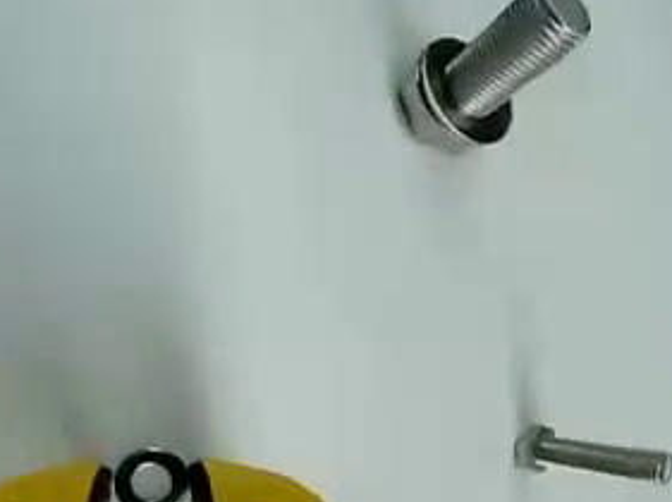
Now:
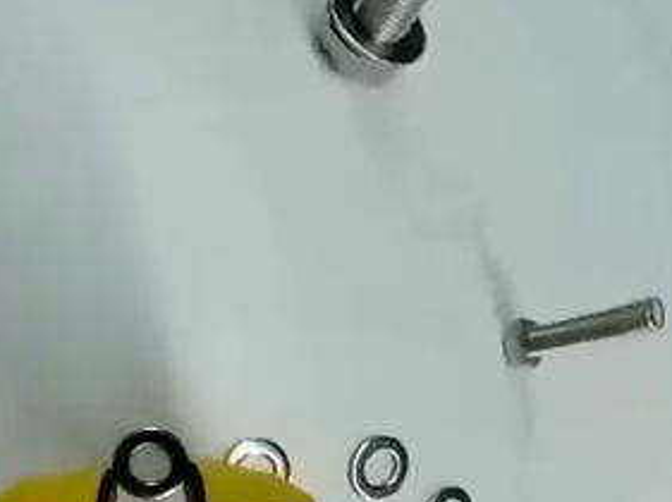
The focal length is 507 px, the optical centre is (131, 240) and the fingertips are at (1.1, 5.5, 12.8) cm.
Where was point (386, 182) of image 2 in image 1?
[439, 264]
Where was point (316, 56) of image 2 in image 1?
[394, 110]
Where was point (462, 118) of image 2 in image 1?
[527, 204]
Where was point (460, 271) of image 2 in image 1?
[491, 367]
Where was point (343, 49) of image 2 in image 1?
[423, 110]
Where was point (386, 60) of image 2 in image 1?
[465, 135]
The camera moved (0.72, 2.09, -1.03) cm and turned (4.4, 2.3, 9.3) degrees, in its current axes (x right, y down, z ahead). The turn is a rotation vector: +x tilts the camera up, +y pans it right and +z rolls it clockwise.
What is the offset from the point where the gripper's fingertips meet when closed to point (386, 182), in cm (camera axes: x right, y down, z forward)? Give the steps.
Match in image 1: (439, 264)
Lens distortion: significant, but it mostly cancels in the depth
With the camera's turn undone = (439, 264) rotated by (-4.4, -2.3, -9.3) degrees = (416, 254)
Disparity in y = 254 - 182 = 72 px
Pixels from centre = 254 - 240 = 14 px
Depth = (focal length * move down - pixels from centre * move ahead) / disparity = (507 * 2.09 - 14 * (-1.03)) / 72 = (1059.63 - (-14.42)) / 72 = 1074.05 / 72 = 14.9 cm
Right of the camera ≈ 8.3 cm
Down from the camera ≈ -1.9 cm
Offset = (right, down, depth) - fingertips = (8.3, -1.9, 14.9) - (1.1, 5.5, 12.8) = (7.2, -7.4, 2.1) cm
Between the fingers? no
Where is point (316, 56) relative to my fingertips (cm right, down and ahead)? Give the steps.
Match in image 1: (394, 110)
Lens distortion: significant, but it mostly cancels in the depth
With the camera's turn undone = (394, 110) rotated by (-4.4, -2.3, -9.3) degrees = (344, 115)
Disparity in y = 115 - 56 = 59 px
Pixels from centre = 115 - 240 = -125 px
Depth = (focal length * move down - pixels from centre * move ahead) / disparity = (507 * 2.09 - (-125) * (-1.03)) / 59 = (1059.63 - 128.75) / 59 = 930.88 / 59 = 15.8 cm
Right of the camera ≈ 6.4 cm
Down from the camera ≈ -6.4 cm
Offset = (right, down, depth) - fingertips = (6.4, -6.4, 15.8) - (1.1, 5.5, 12.8) = (5.3, -11.9, 3.0) cm
Between the fingers? no
